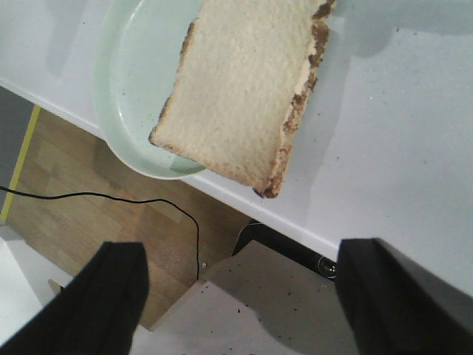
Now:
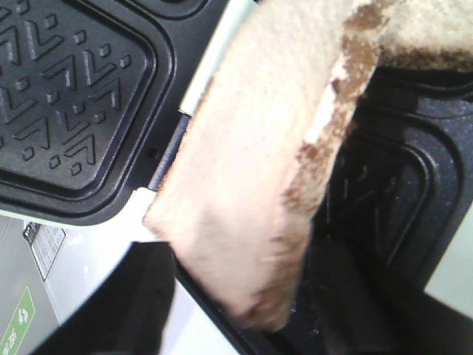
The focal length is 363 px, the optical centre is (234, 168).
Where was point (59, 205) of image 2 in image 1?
out of view
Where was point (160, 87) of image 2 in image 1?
out of view
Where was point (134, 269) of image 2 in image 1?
on the gripper
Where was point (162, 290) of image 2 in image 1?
on the gripper
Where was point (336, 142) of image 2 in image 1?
moved
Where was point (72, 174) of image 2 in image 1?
out of view
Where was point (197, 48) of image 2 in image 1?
out of view
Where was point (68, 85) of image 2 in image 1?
out of view
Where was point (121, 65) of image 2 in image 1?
out of view
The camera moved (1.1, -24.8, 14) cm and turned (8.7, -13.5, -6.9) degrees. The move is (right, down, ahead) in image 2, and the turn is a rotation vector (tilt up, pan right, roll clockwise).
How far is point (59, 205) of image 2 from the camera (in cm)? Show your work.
Same point in image 1: out of view, so can't triangulate
Estimated depth ≈ 20.6 cm
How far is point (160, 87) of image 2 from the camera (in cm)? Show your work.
Same point in image 1: out of view, so can't triangulate
Estimated depth ≈ 21.3 cm
